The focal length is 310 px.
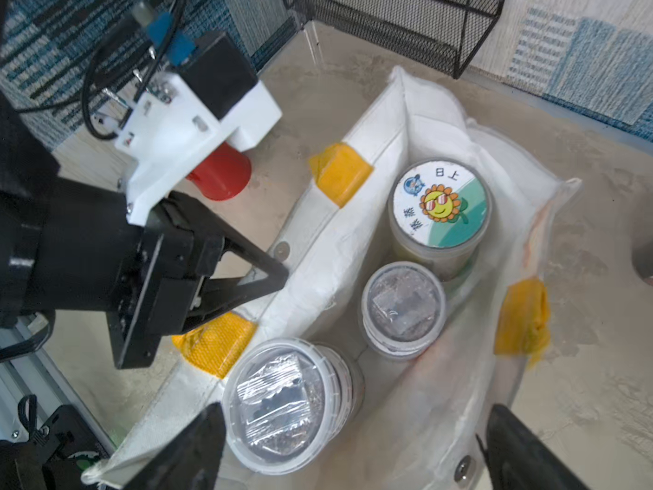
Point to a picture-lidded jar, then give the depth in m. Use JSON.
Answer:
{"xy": [441, 201], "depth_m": 0.251}

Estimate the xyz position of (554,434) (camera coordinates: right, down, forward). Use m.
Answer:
(0.248, 0.191, 0.311)

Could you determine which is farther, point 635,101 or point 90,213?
point 635,101

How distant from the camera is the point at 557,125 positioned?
0.443 m

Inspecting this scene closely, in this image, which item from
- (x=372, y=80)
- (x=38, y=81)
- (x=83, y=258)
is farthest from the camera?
(x=372, y=80)

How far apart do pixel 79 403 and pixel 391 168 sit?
19.70 inches

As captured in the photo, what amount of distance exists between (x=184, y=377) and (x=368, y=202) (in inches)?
6.96

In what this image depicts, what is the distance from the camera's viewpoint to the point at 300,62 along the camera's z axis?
613mm

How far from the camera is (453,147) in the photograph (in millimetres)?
250

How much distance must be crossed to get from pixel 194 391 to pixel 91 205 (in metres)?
0.128

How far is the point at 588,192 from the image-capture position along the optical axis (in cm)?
39.5

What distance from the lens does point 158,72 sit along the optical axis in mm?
156

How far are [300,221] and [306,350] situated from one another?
0.092m

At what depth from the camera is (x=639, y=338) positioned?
321 mm

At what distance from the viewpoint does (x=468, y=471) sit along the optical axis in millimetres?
165

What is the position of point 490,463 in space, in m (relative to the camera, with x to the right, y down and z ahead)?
(0.049, 0.061, 0.088)

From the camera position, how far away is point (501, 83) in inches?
19.96

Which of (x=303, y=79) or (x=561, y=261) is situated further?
(x=303, y=79)
